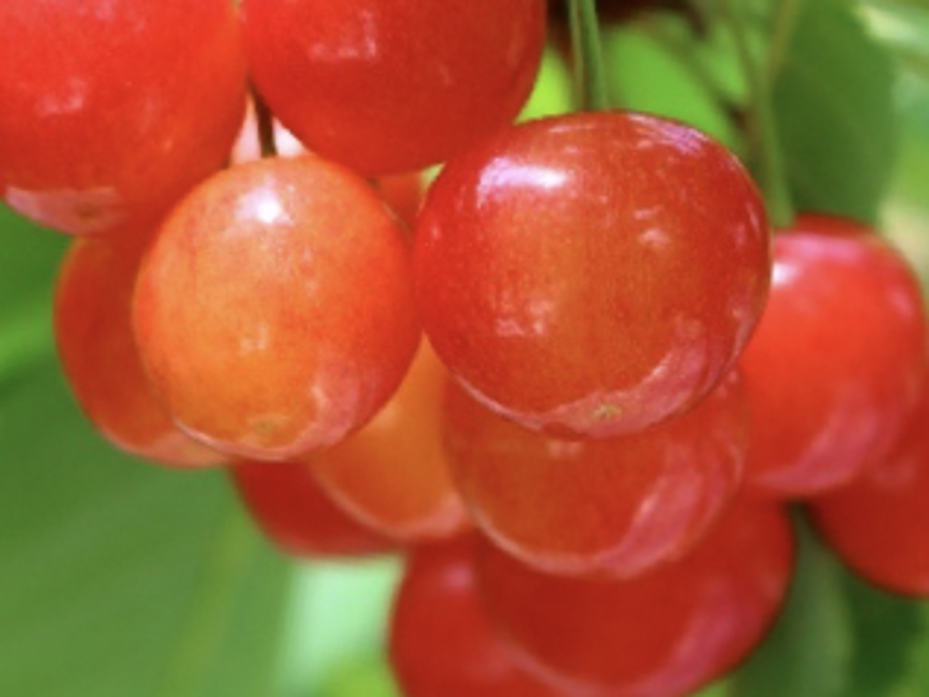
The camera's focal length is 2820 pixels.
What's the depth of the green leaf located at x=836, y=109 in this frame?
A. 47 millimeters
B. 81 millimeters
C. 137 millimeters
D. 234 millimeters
D. 234 millimeters
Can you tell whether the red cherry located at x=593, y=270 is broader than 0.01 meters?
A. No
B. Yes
B. Yes
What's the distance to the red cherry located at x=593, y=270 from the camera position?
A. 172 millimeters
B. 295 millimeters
A. 172 millimeters
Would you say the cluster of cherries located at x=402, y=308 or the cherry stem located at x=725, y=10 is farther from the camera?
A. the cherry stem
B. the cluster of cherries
A. the cherry stem
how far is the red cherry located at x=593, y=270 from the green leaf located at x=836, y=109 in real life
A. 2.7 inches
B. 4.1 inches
A. 2.7 inches
